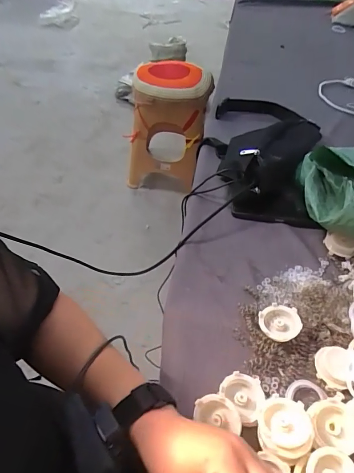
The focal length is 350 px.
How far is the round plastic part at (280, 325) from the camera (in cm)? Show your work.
Endpoints: (258, 322), (302, 323)
Real size ≈ 6.1 cm
Size in pixels = √((302 − 258)² + (323 − 322)²) = 44 px
Depth = focal length × real size / size in pixels = 350 × 6.1 / 44 = 48.5 cm
